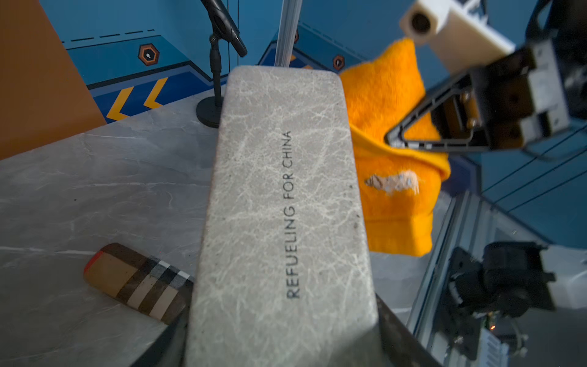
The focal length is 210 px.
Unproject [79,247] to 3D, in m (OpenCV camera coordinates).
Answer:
(-0.329, 0.099, 0.324)

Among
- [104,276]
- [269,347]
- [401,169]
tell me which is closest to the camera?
[269,347]

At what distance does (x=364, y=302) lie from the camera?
0.072 meters

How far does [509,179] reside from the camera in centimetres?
54.2

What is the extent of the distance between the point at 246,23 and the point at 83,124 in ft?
1.592

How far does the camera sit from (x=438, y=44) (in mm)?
197

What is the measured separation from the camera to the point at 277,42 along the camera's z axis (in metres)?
0.743

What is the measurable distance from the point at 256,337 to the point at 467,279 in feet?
1.590

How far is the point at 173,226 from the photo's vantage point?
0.371 meters

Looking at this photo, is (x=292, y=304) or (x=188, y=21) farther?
(x=188, y=21)

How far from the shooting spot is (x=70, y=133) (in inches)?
17.46

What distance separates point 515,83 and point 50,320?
1.821 ft

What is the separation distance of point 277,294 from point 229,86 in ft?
0.346

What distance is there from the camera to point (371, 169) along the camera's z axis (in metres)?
0.188

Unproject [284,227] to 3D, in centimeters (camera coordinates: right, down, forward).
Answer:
(-0.1, 1.8, 8.4)

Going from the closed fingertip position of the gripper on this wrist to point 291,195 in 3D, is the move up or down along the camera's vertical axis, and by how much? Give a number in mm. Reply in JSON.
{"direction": "up", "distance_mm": 44}

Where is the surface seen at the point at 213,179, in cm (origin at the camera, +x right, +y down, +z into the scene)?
(-3.5, 0.0, 9.7)

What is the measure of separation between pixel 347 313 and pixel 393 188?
5.55 inches

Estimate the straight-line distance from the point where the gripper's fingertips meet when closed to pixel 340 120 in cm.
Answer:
8.8

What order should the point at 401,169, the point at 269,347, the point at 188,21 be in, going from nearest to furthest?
the point at 269,347 → the point at 401,169 → the point at 188,21

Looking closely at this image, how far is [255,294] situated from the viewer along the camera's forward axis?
0.071 meters

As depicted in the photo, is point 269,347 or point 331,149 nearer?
point 269,347

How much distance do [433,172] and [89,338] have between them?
0.447 metres

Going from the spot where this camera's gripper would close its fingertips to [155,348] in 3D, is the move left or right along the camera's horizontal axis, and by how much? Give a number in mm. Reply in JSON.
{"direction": "left", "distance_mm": 45}

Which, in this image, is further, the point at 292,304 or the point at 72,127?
the point at 72,127

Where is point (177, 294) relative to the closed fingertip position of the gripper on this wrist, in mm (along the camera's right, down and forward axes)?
(-152, 97, 188)

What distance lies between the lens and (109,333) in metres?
0.274
